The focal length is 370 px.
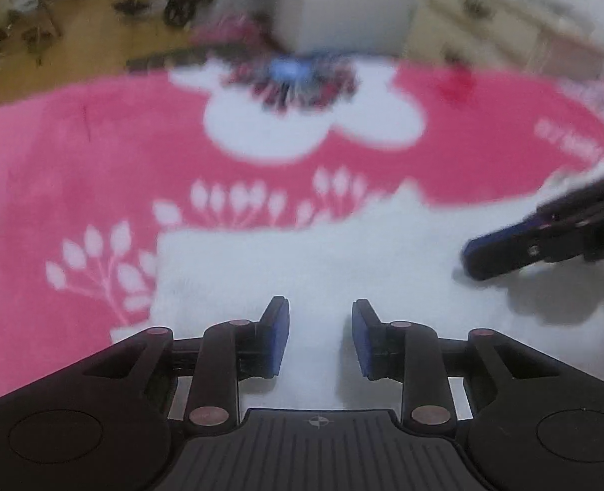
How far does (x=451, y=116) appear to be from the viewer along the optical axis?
13.57 inches

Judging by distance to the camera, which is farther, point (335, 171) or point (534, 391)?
point (335, 171)

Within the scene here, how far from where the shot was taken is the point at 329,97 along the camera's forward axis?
0.32 m

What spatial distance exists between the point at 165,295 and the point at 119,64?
1.40 meters

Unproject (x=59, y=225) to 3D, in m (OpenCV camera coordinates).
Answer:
(-0.155, -0.010, 0.202)

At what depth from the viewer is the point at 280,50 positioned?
1.31 meters

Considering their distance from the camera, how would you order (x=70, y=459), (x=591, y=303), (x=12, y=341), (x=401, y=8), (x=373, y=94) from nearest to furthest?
(x=70, y=459) → (x=12, y=341) → (x=591, y=303) → (x=373, y=94) → (x=401, y=8)

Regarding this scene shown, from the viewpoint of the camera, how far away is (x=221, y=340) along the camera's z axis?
93mm

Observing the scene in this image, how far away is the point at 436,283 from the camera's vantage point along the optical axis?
20.6 centimetres

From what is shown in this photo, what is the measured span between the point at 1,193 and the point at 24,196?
0.078 ft

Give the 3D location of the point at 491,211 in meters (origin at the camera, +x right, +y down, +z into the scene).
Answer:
(0.139, -0.023, 0.248)

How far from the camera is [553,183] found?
29.5 cm

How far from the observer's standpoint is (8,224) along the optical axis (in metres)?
0.19

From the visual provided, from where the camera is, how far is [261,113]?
292mm

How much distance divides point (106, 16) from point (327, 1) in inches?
49.82

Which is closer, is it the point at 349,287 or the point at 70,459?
the point at 70,459

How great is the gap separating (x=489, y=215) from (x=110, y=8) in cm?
218.1

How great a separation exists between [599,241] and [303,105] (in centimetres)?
25.3

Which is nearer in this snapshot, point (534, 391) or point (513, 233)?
point (534, 391)

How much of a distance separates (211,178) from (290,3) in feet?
3.96

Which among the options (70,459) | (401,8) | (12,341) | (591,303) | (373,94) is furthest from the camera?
(401,8)

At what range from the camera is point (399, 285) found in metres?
0.20

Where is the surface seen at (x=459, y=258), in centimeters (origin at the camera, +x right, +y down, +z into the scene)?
(9.8, 0.9, 21.9)
